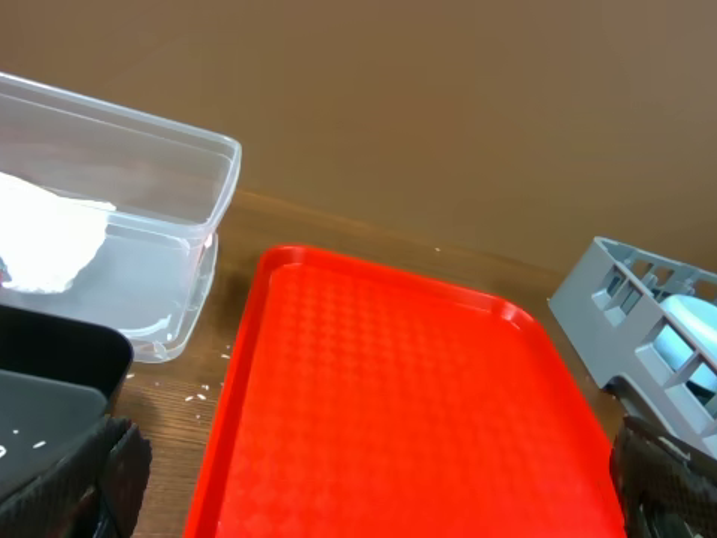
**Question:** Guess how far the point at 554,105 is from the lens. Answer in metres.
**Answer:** about 0.571 m

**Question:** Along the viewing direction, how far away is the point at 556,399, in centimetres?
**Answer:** about 42.8 cm

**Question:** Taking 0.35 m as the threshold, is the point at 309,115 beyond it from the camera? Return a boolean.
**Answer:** true

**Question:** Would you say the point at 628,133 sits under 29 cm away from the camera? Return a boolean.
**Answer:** false

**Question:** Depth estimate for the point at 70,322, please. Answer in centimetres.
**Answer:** about 27.6 cm

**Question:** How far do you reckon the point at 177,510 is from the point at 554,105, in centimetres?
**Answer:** about 56.0 cm

